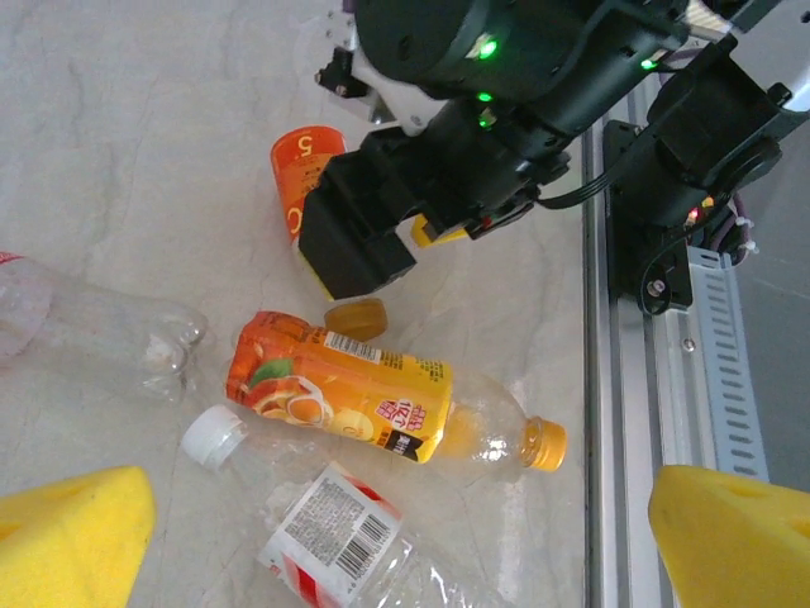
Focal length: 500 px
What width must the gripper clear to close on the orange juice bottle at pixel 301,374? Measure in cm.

6 centimetres

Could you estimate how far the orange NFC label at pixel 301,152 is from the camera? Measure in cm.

34 centimetres

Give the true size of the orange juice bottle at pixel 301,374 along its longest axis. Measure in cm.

20 centimetres

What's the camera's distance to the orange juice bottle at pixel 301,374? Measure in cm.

27 centimetres

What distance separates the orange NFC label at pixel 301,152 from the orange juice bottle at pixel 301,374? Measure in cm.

16 centimetres

